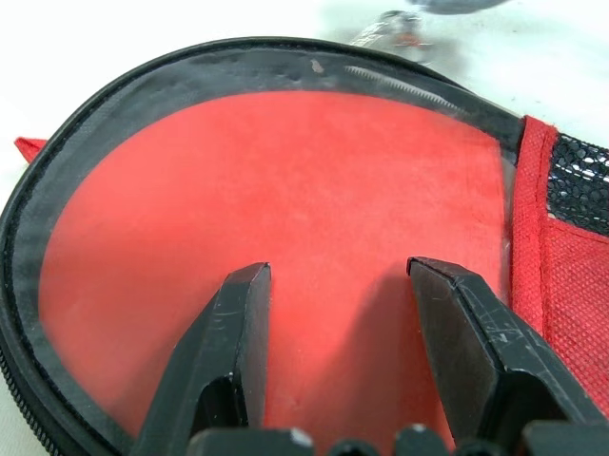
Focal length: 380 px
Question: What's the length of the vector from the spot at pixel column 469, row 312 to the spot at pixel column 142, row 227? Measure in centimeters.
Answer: 9.5 cm

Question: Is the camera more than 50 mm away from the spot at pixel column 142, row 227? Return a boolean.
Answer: true

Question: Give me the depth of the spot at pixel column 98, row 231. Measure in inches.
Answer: 4.5 in

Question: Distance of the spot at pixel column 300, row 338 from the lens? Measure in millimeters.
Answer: 100 mm

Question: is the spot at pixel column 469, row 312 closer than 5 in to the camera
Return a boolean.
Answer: true

